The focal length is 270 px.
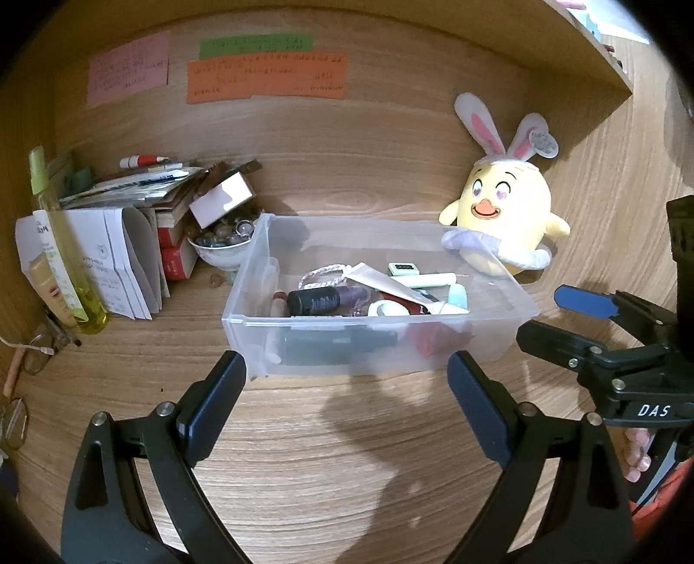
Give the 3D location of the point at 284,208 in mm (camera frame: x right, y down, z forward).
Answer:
(-90, -104, 370)

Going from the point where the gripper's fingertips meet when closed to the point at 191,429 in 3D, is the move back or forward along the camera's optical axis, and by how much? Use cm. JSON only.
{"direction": "back", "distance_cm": 7.3}

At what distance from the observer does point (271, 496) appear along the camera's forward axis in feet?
0.428

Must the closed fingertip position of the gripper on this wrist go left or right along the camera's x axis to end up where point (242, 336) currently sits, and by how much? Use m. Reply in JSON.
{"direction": "left", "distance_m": 0.069}

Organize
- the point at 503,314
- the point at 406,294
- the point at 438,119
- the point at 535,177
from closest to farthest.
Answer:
the point at 503,314
the point at 406,294
the point at 535,177
the point at 438,119

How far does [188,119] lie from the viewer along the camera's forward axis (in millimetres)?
256

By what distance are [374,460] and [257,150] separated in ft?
1.201

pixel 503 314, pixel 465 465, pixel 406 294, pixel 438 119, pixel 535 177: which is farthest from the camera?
pixel 438 119

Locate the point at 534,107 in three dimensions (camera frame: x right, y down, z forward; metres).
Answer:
(0.320, -0.294, 0.294)

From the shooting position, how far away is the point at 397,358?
20.8 centimetres

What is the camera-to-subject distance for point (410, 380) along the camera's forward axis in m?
0.222

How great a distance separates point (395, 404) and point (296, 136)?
0.331 metres

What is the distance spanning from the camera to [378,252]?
32.5 centimetres

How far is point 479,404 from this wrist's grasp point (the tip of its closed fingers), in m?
0.072

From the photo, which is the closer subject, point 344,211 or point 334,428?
point 334,428

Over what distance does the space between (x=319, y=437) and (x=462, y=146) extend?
1.426 feet

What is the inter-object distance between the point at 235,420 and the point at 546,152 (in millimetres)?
500

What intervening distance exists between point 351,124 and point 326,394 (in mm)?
327

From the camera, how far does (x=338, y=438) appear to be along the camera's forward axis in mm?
173

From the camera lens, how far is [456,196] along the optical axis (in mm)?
417

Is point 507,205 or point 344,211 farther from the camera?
point 344,211

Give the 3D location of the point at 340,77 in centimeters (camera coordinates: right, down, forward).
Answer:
(-0.7, -26.4, 27.3)

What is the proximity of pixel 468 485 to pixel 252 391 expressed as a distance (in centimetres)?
18.9

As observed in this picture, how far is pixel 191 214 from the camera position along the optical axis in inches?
11.38

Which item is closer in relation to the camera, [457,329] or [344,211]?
[457,329]

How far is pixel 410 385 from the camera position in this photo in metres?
0.218

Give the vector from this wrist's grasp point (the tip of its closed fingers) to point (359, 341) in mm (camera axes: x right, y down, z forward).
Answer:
(9, 8, 55)
